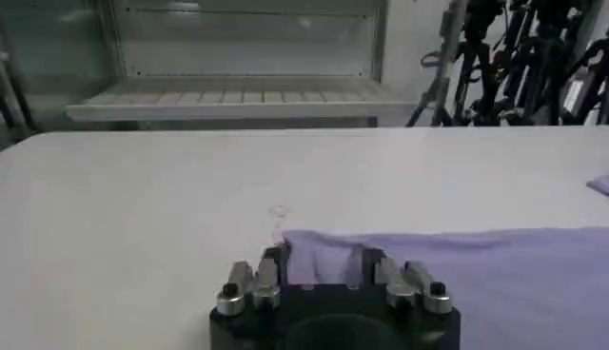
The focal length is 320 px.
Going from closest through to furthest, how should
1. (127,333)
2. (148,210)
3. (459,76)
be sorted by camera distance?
(127,333) < (148,210) < (459,76)

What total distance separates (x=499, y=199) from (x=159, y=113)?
0.768 m

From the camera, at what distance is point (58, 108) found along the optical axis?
754 mm

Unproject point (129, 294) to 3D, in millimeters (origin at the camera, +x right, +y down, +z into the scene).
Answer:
(-109, 72, 193)

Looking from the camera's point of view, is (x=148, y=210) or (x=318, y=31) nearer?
(x=148, y=210)

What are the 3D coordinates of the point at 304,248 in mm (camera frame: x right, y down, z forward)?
(-1, 50, 224)

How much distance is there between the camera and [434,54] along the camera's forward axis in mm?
794

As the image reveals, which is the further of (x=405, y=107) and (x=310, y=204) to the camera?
(x=405, y=107)

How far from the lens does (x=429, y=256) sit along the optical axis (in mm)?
230

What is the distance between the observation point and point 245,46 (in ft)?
3.589

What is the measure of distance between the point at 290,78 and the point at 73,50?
2.058 ft

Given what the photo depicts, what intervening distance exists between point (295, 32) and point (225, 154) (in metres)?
0.861

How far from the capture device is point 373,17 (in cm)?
110.8

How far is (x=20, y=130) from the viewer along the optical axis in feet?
2.223

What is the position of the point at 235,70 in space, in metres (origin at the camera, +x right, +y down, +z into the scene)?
(-0.252, -0.389, 1.126)

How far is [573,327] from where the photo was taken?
179mm

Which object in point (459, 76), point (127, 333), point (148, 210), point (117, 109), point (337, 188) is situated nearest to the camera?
point (127, 333)

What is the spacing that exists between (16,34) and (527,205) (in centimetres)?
93.2

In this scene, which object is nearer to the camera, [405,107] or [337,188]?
[337,188]

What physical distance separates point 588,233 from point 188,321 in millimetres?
315

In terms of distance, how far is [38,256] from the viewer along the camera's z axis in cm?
22.0

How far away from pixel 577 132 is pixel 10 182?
760mm

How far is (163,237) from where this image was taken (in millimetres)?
243
